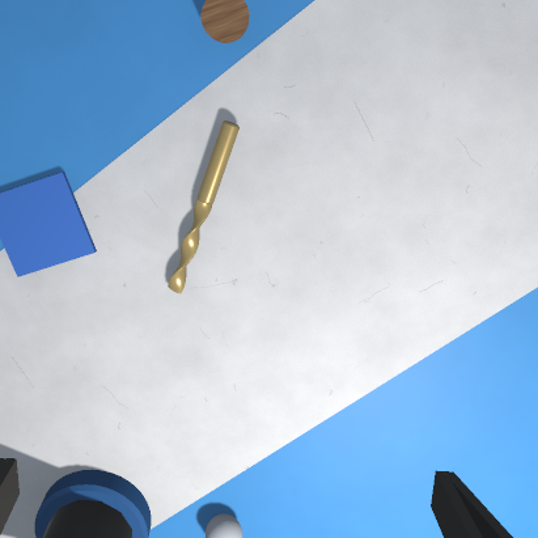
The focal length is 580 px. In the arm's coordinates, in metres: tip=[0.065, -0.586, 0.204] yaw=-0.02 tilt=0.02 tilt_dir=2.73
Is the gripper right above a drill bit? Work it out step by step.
Drill bit: pixel (204, 199)
Where the gripper would land: (238, 176)
Error right in the image ~ -0.023 m
Error up in the image ~ -0.014 m
Image right, in the arm's axes = (cos(yaw), sin(yaw)) = (cos(-0.02), sin(-0.02)) = (1.000, -0.020)
Image up, in the arm's axes = (-sin(yaw), cos(yaw)) = (0.020, 1.000)
Move = error right * image right + error up * image up = -0.023 * (1.000, -0.020) + (-0.014) * (0.020, 1.000) = (-0.023, -0.014) m
Goal = tip + move = (0.065, -0.586) + (-0.023, -0.014) = (0.042, -0.600) m
Distance to move = sqrt((-0.023)**2 + (-0.014)**2) = 0.027 m
Lined up (within 0.02 m)? 0.027 >= 0.02, so no
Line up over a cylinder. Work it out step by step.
Cylinder: pixel (225, 16)
Where the gripper would land: (238, 176)
Error right in the image ~ -0.010 m
Error up in the image ~ 0.101 m
Image right, in the arm's axes = (cos(yaw), sin(yaw)) = (cos(-0.02), sin(-0.02)) = (1.000, -0.020)
Image up, in the arm's axes = (-sin(yaw), cos(yaw)) = (0.020, 1.000)
Move = error right * image right + error up * image up = -0.010 * (1.000, -0.020) + 0.101 * (0.020, 1.000) = (-0.008, 0.101) m
Goal = tip + move = (0.065, -0.586) + (-0.008, 0.101) = (0.057, -0.485) m
Distance to move = sqrt((-0.008)**2 + 0.101**2) = 0.101 m
Lined up before the move (within 0.02 m)? 0.101 >= 0.02, so no
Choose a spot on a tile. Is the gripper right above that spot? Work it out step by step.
Tile: pixel (39, 224)
Where the gripper would land: (238, 176)
Error right in the image ~ -0.137 m
Error up in the image ~ -0.037 m
Image right, in the arm's axes = (cos(yaw), sin(yaw)) = (cos(-0.02), sin(-0.02)) = (1.000, -0.020)
Image up, in the arm's axes = (-sin(yaw), cos(yaw)) = (0.020, 1.000)
Move = error right * image right + error up * image up = -0.137 * (1.000, -0.020) + (-0.037) * (0.020, 1.000) = (-0.138, -0.034) m
Goal = tip + move = (0.065, -0.586) + (-0.138, -0.034) = (-0.073, -0.620) m
Distance to move = sqrt((-0.138)**2 + (-0.034)**2) = 0.142 m
Lined up (within 0.02 m)? 0.142 >= 0.02, so no
